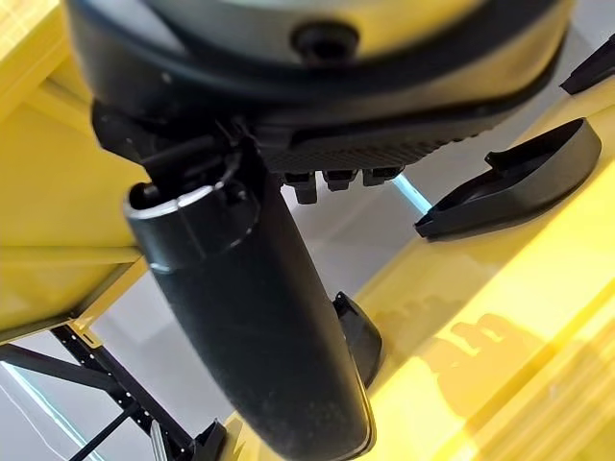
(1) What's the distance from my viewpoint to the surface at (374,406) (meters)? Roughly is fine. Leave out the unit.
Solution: 0.27
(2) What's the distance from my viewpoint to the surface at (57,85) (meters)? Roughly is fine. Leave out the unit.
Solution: 0.20
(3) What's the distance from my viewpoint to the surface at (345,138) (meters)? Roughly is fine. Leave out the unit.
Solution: 0.07
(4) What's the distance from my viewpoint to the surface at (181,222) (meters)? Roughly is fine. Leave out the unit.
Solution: 0.06
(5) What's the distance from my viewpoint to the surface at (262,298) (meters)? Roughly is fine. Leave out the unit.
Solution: 0.07
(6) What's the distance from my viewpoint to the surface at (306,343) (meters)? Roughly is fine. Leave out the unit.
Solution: 0.07
